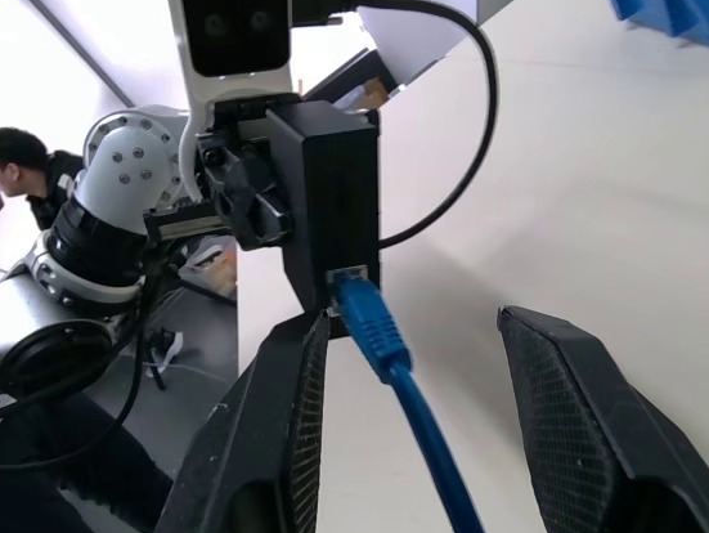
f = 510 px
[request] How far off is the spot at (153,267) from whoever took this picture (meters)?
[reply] 0.32 m
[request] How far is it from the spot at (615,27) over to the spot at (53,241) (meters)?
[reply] 0.49 m
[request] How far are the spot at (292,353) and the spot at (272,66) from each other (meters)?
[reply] 0.16 m
